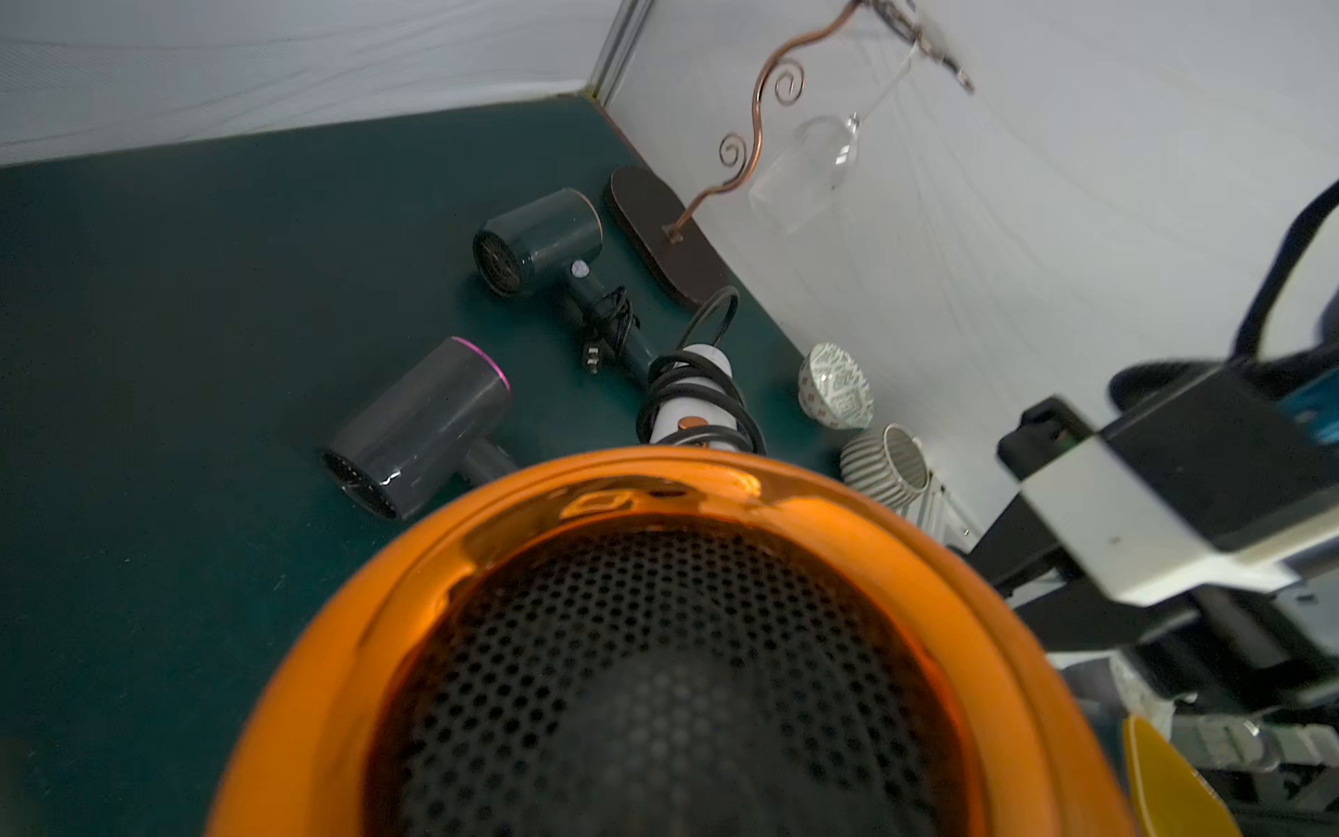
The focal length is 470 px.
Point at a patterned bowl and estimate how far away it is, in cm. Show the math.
Pixel: (834, 388)
Edges: (833, 344), (837, 428)
Span in pixels = sqrt((837 - 833)^2 + (428 - 344)^2) = 84 px
True span ≈ 11.7 cm
Distance = focal length * true span / span in pixels = 470 * 11.7 / 84 = 65.5 cm
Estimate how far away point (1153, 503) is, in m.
0.113
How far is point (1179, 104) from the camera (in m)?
0.438
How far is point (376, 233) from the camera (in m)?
0.419
